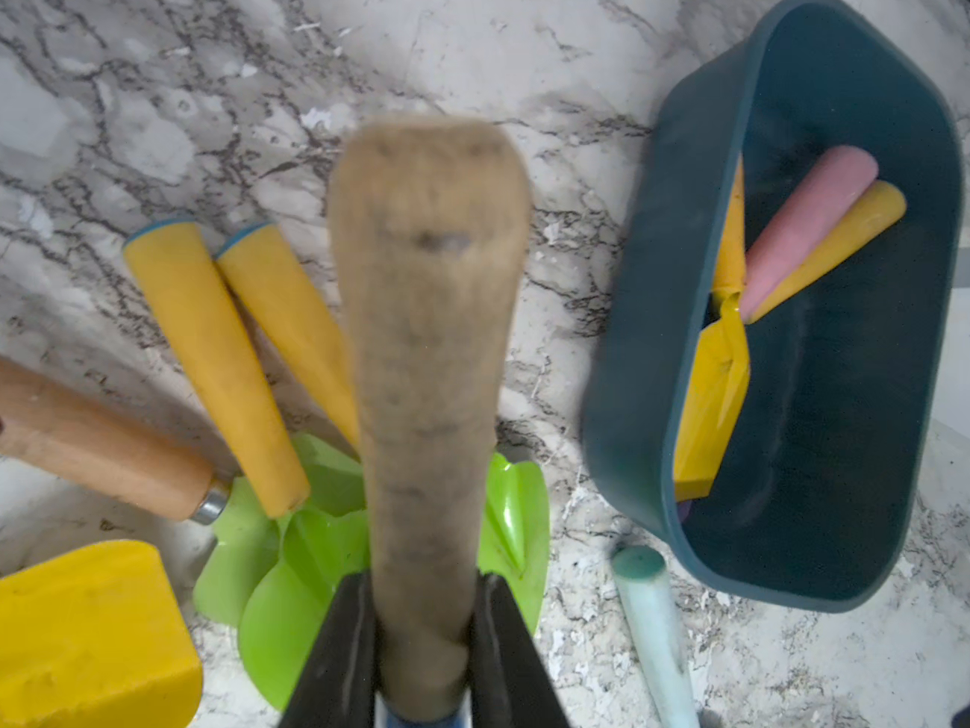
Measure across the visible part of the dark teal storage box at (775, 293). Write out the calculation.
Actual size: about 16.6 cm
Edge pixels: (619, 265), (943, 324)
Size in the image = sqrt((943 - 619)^2 + (324 - 265)^2) = 329 px
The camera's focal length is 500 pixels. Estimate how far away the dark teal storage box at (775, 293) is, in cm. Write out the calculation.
Depth = focal length * actual size / size in the image = 500 * 16.6 / 329 = 25.2 cm
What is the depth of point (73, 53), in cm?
17.7
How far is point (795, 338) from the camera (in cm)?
30.0
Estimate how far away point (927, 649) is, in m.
0.367
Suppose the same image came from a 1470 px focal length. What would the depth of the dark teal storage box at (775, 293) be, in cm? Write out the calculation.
Depth = focal length * actual size / size in the image = 1470 * 16.6 / 329 = 74.2 cm
